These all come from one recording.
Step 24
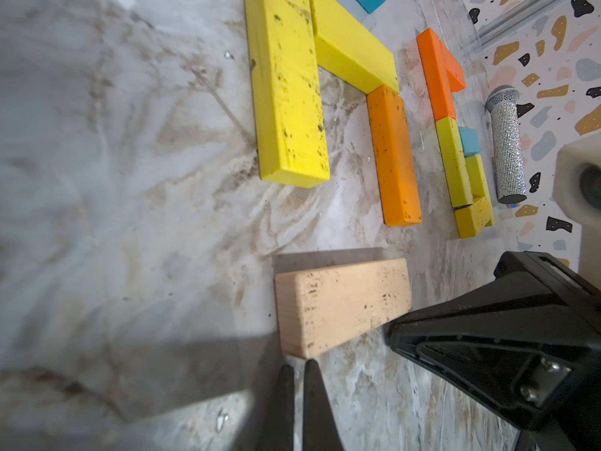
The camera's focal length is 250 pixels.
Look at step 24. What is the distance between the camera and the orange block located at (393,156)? 16.9 cm
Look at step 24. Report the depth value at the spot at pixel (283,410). 7.1 cm
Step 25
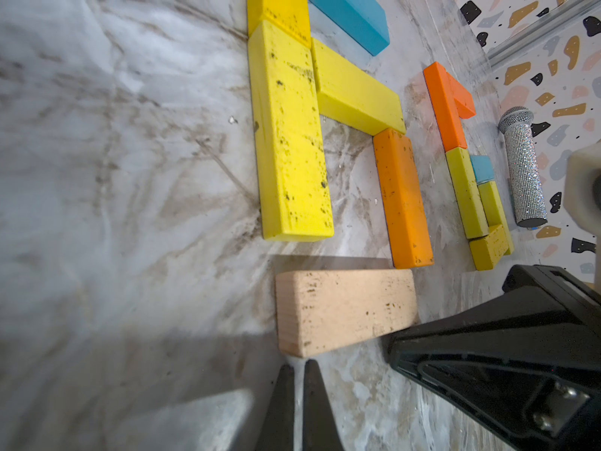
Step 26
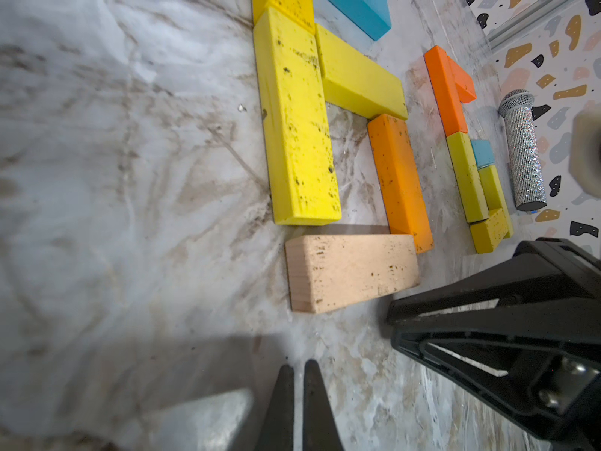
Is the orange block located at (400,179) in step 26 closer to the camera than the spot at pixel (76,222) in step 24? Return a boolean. False
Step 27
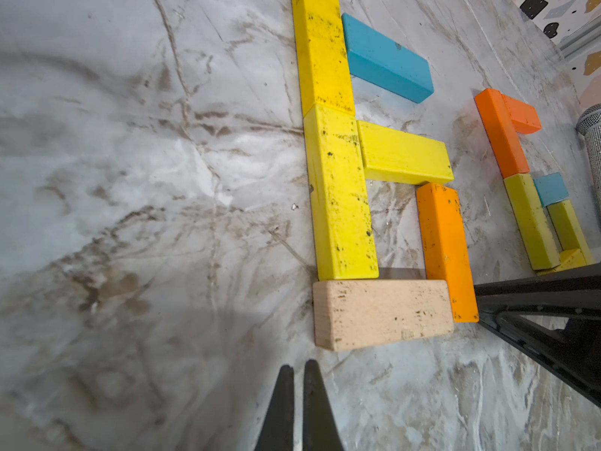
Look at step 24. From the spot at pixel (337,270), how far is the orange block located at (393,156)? 9.7 cm
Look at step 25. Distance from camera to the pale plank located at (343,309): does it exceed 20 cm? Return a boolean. False
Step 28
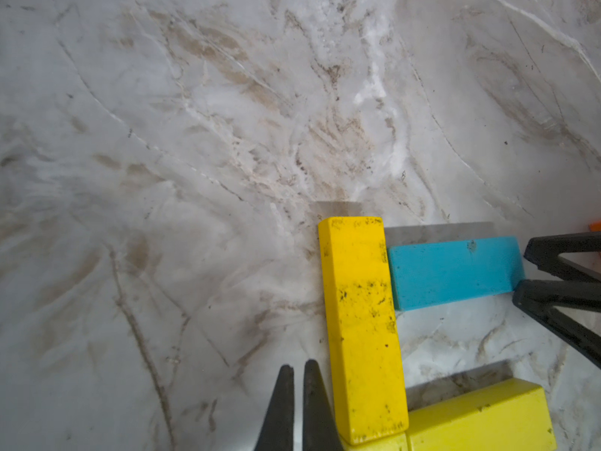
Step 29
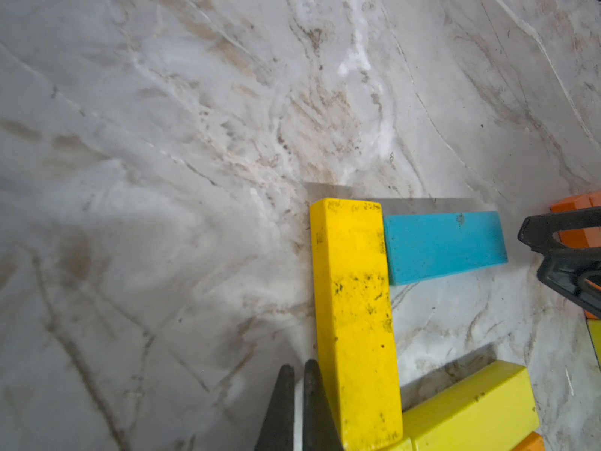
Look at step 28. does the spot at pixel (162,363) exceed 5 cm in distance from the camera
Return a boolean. True
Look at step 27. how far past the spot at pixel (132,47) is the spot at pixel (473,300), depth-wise 5.8 cm
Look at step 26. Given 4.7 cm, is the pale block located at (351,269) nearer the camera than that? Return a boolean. False
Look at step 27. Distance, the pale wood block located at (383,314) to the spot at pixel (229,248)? 8.1 cm
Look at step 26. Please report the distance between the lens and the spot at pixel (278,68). 10.8 cm
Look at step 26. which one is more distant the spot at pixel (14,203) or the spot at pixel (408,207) The spot at pixel (408,207)
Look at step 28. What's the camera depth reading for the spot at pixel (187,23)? 13.1 cm
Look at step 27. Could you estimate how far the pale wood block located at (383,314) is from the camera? 12.7 cm
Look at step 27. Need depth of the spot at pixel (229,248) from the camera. 11.1 cm
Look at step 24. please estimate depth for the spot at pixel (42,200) 5.8 cm
